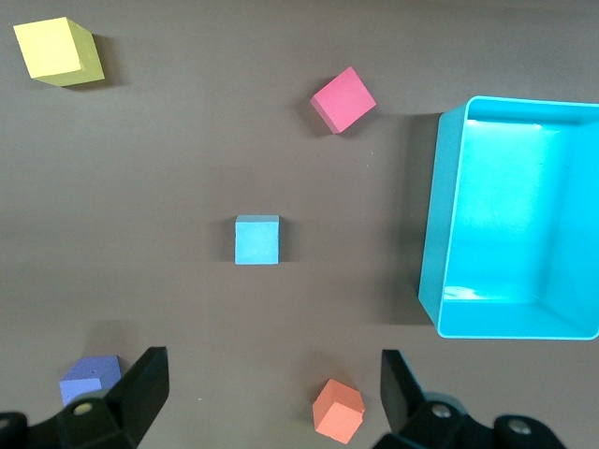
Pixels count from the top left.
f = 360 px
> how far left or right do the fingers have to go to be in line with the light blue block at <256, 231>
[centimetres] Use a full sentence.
The left/right gap between the gripper fingers and the light blue block at <256, 231> measures 4.7 cm to the left.
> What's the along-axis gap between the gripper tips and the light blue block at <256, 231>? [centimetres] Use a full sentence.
The gripper's remaining advance to be level with the light blue block at <256, 231> is 33.8 cm.
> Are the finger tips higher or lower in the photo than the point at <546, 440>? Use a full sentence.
The finger tips are higher in the photo.
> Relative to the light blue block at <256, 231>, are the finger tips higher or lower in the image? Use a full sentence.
In the image, the finger tips appear lower than the light blue block at <256, 231>.
